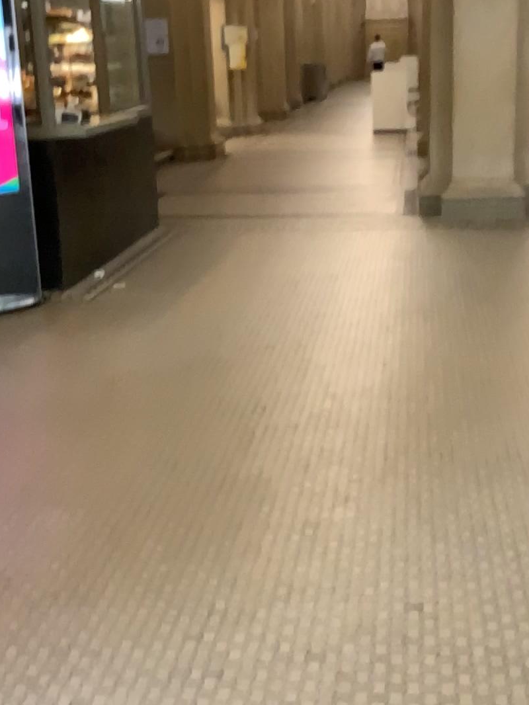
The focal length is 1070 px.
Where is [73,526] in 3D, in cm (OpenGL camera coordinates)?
(-58, -53, -332)

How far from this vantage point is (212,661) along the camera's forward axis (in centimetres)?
258

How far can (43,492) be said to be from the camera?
3.59 m

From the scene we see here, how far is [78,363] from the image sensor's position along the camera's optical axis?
501 centimetres

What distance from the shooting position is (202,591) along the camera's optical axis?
290cm

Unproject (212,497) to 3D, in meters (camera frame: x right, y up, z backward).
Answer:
(-0.17, -0.47, -3.50)

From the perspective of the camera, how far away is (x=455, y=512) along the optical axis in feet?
10.8

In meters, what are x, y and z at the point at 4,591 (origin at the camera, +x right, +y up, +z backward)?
(-0.70, -0.65, -2.96)

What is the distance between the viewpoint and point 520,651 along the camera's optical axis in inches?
100

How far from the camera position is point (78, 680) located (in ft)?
8.32

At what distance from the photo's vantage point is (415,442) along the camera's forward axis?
3.88 meters

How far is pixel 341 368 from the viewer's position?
4737mm
